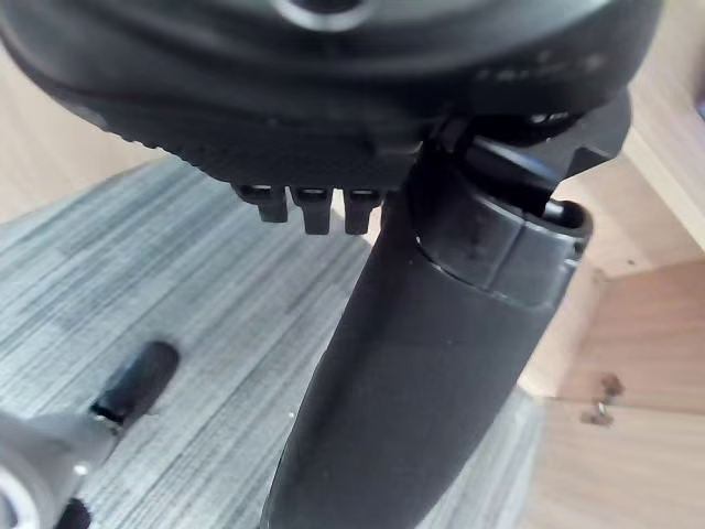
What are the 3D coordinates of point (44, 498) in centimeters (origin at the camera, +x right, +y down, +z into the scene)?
(-23.9, 16.1, 23.9)

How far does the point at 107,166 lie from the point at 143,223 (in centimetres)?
10.1

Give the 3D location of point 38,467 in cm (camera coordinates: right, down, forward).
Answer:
(-25.5, 14.4, 25.1)

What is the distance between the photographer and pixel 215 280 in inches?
23.23

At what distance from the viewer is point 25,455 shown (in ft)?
0.814

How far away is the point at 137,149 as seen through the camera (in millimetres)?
509

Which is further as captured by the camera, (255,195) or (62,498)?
(62,498)

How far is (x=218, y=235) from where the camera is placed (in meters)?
0.609

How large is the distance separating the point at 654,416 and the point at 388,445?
0.711 metres

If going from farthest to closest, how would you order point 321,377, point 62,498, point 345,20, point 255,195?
point 62,498
point 255,195
point 321,377
point 345,20

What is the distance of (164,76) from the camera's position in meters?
0.042

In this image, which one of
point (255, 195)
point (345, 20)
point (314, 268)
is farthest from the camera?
point (314, 268)

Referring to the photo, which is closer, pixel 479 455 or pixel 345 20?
pixel 345 20

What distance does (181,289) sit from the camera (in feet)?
1.861

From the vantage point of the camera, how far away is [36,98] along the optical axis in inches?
13.52

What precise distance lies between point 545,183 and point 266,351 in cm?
59.5

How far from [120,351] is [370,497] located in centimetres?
59.7

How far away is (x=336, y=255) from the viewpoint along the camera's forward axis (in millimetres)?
686

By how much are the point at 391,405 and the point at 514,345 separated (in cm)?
2.4

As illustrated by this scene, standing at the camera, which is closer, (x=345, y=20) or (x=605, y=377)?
(x=345, y=20)

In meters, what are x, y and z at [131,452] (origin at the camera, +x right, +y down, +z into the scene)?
(-0.351, 0.254, 0.496)

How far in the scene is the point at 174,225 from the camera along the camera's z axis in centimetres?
58.7

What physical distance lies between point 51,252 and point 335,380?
66.7cm
